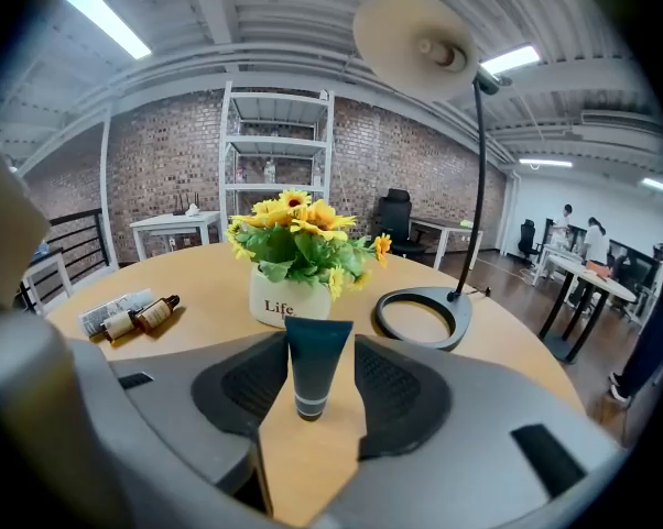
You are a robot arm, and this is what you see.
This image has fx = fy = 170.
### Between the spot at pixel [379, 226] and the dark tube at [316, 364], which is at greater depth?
the spot at pixel [379, 226]

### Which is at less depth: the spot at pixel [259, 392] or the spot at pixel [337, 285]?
the spot at pixel [259, 392]

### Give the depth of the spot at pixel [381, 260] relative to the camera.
approx. 0.160 metres

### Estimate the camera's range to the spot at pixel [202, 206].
approx. 1.686 metres

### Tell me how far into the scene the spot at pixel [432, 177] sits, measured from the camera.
approx. 2.462 metres

